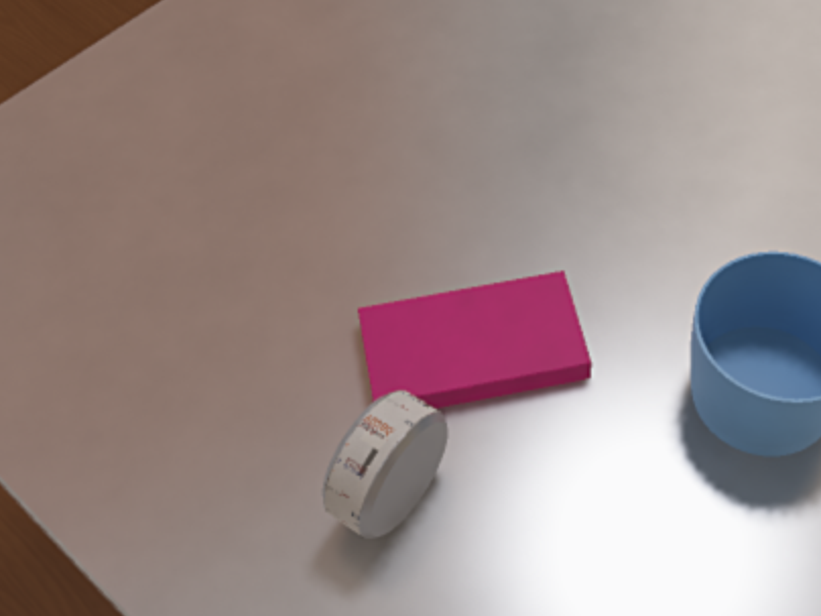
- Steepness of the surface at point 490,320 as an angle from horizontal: 0 degrees
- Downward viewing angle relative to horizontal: 56 degrees
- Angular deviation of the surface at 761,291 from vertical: 5 degrees
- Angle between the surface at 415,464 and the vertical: 0 degrees
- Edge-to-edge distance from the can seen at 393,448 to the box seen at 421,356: 0.02 meters
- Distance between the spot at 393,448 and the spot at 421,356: 0.12 meters
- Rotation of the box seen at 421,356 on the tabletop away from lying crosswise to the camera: 10 degrees
